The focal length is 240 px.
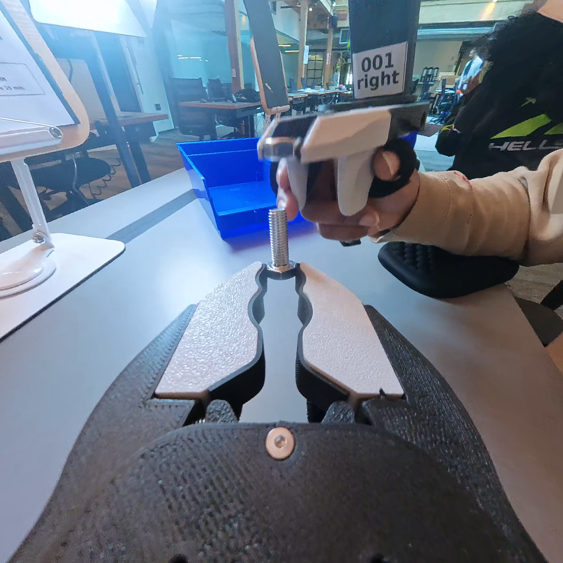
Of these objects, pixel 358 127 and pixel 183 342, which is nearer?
pixel 183 342

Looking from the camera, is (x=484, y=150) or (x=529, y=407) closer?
(x=529, y=407)

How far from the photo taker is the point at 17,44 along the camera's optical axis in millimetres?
259

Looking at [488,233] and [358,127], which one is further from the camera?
[488,233]

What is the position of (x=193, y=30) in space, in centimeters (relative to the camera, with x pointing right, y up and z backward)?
(-173.9, 498.0, -467.8)

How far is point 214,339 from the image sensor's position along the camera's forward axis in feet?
0.26

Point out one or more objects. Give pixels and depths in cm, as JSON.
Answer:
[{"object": "grey table", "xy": [170, 274], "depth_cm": 33.0}, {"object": "threaded bolt", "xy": [278, 237], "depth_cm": 12.4}]

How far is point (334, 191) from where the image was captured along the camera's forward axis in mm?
181

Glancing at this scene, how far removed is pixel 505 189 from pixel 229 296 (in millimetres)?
380

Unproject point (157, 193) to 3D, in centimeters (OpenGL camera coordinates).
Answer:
(-30.0, 21.1, -56.9)

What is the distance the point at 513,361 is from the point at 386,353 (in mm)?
253

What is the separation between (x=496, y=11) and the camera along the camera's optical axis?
456.1 centimetres

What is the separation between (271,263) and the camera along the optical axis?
0.457 ft

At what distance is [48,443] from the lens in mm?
174

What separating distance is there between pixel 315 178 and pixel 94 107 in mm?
2325

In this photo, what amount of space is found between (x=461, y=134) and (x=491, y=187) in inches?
21.86

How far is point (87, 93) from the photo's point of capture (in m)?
1.69

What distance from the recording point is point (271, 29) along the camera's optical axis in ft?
3.20
